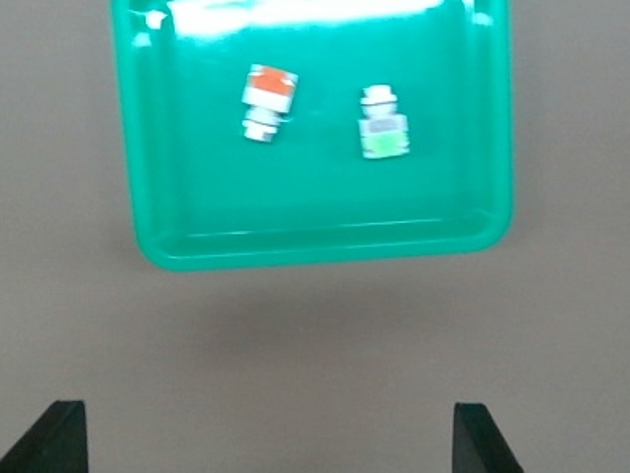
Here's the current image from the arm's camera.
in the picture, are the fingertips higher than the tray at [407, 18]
no
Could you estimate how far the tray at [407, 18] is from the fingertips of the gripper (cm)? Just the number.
44.5
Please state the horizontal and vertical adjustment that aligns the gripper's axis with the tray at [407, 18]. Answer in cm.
9.5 to the right, 17.2 up
